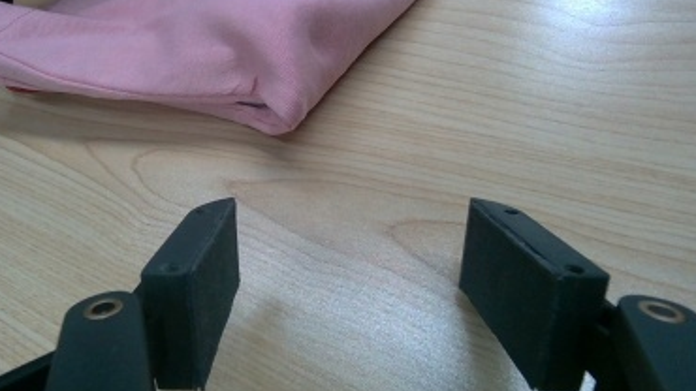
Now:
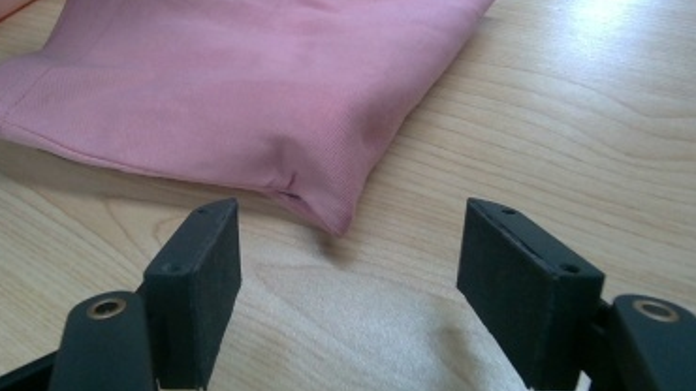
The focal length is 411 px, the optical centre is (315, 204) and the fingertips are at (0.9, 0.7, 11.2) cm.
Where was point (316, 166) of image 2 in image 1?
[272, 64]
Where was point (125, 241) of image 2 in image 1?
[105, 175]
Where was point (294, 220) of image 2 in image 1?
[258, 141]
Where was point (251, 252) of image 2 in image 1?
[220, 173]
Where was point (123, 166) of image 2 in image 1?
[95, 88]
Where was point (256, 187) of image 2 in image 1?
[222, 97]
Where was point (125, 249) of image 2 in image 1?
[105, 181]
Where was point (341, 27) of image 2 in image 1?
out of view
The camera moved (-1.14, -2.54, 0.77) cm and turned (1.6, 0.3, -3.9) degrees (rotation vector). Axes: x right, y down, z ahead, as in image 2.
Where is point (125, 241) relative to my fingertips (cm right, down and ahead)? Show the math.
Match in image 1: (105, 175)
Lens distortion: small
Without the rotation = (105, 175) rotated by (-1.6, -0.3, 3.9) degrees = (105, 172)
Shift in y = 172 - 241 = -69 px
Pixels from centre = 172 - 204 = -32 px
Depth = (focal length · move down - pixels from centre · move ahead) / shift = (411 · (-2.54) - (-32) · 0.77) / (-69) = (-1043.94 - (-24.64)) / (-69) = -1019.3 / (-69) = 14.8 cm
Right of the camera = (x - centre x) · depth / focal length = (125 - 315) · 14.8 / 411 = -6.8 cm
Down from the camera = (y - centre y) · depth / focal length = (241 - 204) · 14.8 / 411 = 1.3 cm
Offset = (right, down, depth) - fingertips = (-6.8, 1.3, 14.8) - (0.9, 0.7, 11.2) = (-7.7, 0.6, 3.6) cm
Would closing now pinch that exact spot? no
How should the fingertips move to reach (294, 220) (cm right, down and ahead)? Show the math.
Match in image 1: (258, 141)
Lens distortion: small
Without the rotation = (258, 141) rotated by (-1.6, -0.3, 3.9) degrees = (260, 149)
Shift in y = 149 - 220 = -71 px
Pixels from centre = 149 - 204 = -55 px
Depth = (focal length · move down - pixels from centre · move ahead) / shift = (411 · (-2.54) - (-55) · 0.77) / (-71) = (-1043.94 - (-42.35)) / (-71) = -1001.59 / (-71) = 14.1 cm
Right of the camera = (x - centre x) · depth / focal length = (294 - 315) · 14.1 / 411 = -0.7 cm
Down from the camera = (y - centre y) · depth / focal length = (220 - 204) · 14.1 / 411 = 0.5 cm
Offset = (right, down, depth) - fingertips = (-0.7, 0.5, 14.1) - (0.9, 0.7, 11.2) = (-1.6, -0.2, 2.9) cm
Would closing now pinch that exact spot? no
